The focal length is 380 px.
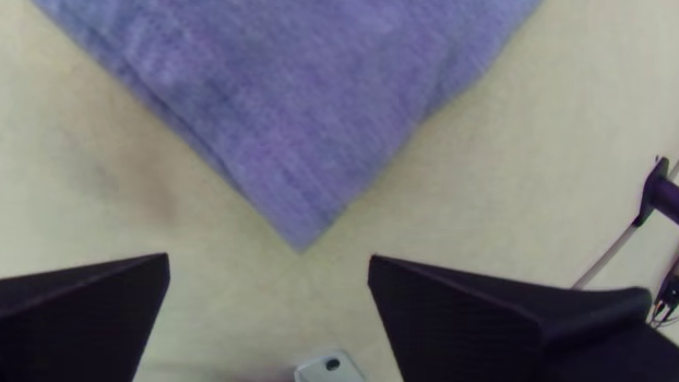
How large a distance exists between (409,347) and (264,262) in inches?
2.83

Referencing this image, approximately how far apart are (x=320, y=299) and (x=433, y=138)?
0.083 m

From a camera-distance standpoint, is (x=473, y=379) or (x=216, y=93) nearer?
(x=473, y=379)

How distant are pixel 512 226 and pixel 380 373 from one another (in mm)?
113

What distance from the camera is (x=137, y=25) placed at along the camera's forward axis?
0.091 meters

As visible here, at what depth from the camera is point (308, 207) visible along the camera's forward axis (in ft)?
0.450

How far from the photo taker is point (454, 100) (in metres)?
0.139

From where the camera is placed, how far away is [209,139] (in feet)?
0.375

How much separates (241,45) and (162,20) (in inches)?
1.01

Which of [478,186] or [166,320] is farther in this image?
[478,186]

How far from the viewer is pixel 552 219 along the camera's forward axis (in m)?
0.196

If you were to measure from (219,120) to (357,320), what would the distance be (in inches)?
4.56

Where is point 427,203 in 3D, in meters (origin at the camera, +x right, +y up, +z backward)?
(0.037, -0.005, -0.156)

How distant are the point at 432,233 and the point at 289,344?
0.277 ft

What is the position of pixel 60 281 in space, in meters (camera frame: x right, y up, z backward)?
(-0.051, -0.018, -0.055)

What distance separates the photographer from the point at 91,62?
91 millimetres

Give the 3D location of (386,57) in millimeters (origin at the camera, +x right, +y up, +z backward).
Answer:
(17, 45, -122)

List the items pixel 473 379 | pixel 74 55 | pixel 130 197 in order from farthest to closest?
pixel 130 197
pixel 74 55
pixel 473 379

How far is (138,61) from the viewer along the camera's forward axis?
0.315ft

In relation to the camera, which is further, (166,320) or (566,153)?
(566,153)

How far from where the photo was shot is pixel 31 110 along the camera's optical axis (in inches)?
3.49

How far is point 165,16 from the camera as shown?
0.093 meters

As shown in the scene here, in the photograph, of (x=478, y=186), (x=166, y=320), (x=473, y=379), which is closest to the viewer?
(x=473, y=379)
